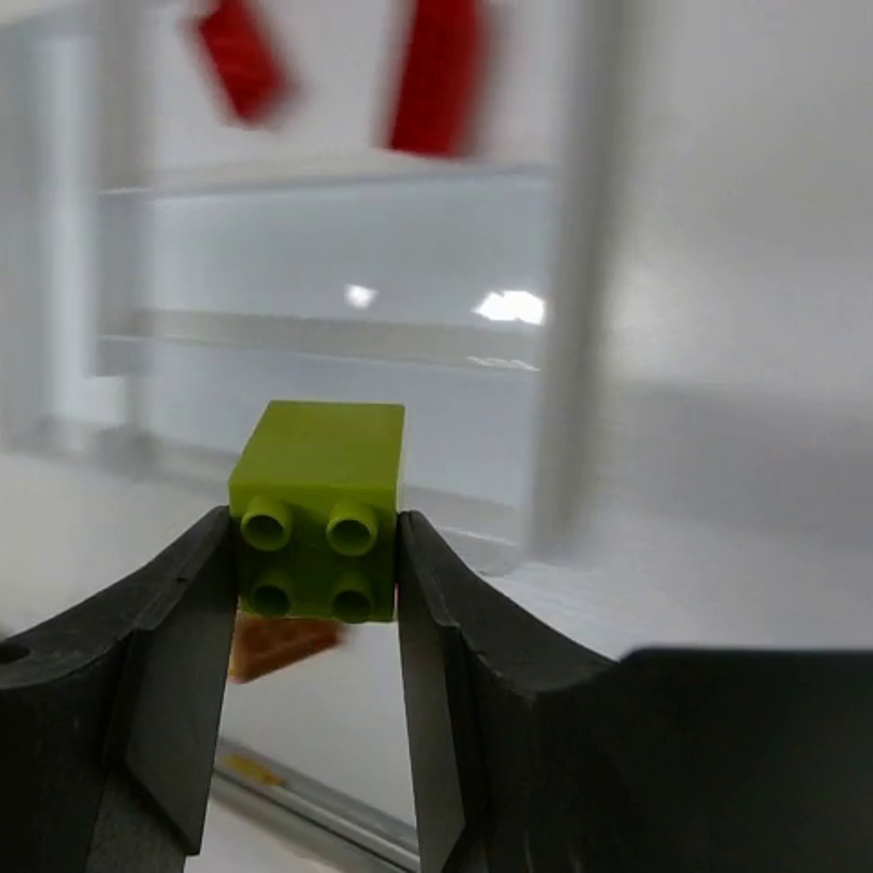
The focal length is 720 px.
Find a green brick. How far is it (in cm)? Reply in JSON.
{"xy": [315, 477], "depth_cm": 13.1}
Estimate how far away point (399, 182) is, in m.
0.33
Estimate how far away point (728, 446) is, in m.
0.27
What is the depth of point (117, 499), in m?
0.48
